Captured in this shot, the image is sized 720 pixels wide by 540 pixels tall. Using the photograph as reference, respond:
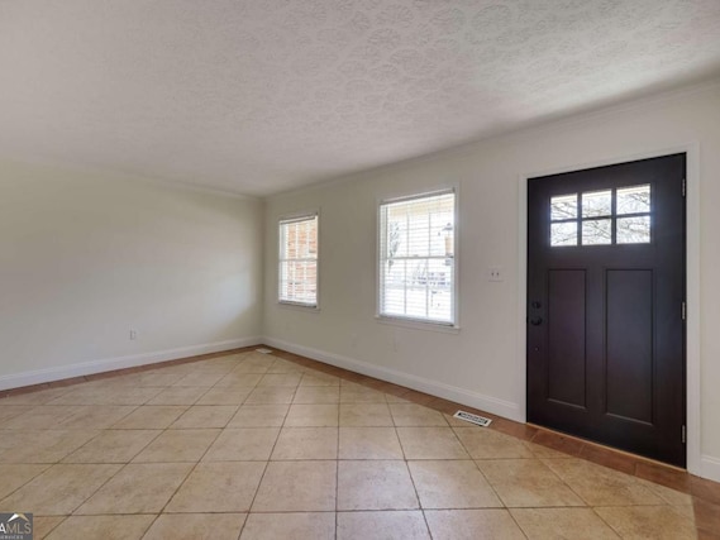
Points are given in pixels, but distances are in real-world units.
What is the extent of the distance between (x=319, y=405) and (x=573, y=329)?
90.6 inches

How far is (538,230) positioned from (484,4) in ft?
5.90

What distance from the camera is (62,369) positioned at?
12.3 ft

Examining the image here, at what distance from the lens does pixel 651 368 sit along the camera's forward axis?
227 centimetres

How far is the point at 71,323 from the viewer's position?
3.82 meters

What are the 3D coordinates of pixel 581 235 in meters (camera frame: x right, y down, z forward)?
(1.72, -0.27, 2.56)

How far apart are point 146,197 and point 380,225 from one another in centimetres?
317

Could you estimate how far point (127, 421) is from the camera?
2749 millimetres

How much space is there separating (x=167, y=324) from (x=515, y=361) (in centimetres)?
441

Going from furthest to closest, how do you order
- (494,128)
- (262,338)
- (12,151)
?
(262,338) > (12,151) > (494,128)

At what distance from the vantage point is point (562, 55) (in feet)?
6.03

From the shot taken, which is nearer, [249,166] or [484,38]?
[484,38]

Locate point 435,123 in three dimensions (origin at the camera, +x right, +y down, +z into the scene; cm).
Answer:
(62, -121, 269)

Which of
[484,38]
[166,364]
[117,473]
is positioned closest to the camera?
[484,38]

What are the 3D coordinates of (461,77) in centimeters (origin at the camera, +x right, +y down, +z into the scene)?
(63, -120, 205)

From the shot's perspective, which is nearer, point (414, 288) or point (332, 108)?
point (332, 108)

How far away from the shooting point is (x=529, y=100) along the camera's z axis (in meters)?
2.33

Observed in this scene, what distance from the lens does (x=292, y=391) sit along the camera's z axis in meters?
3.48

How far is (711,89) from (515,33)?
1477 millimetres

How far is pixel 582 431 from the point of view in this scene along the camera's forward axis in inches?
100

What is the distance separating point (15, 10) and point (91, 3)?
40 centimetres

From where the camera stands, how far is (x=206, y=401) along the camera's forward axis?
320 centimetres

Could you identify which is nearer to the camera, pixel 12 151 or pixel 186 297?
pixel 12 151
